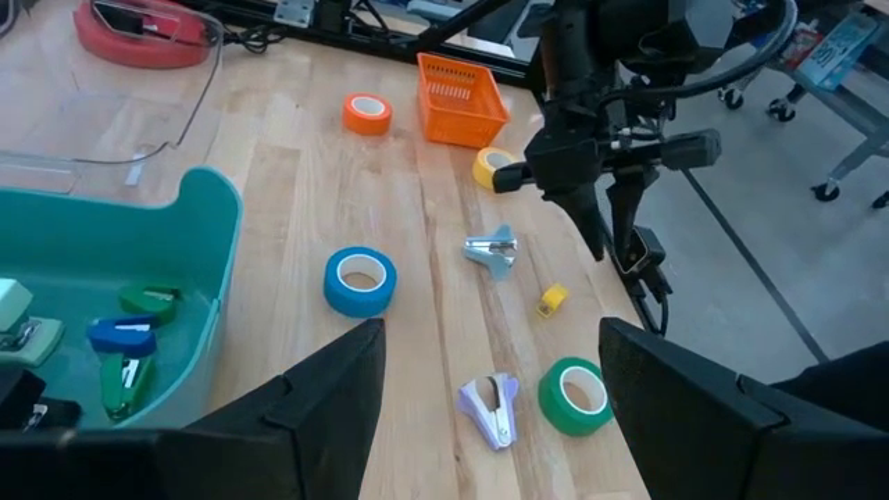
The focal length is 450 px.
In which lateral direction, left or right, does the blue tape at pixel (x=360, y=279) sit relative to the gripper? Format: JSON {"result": "left"}
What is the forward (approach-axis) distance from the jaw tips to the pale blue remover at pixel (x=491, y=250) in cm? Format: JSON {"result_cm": 34.7}
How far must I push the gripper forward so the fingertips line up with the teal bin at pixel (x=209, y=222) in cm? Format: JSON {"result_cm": 19.9}
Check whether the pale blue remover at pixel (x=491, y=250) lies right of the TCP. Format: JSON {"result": true}
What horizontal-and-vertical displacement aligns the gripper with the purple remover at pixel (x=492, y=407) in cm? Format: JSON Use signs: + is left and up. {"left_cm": -2.4, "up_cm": -17.9}
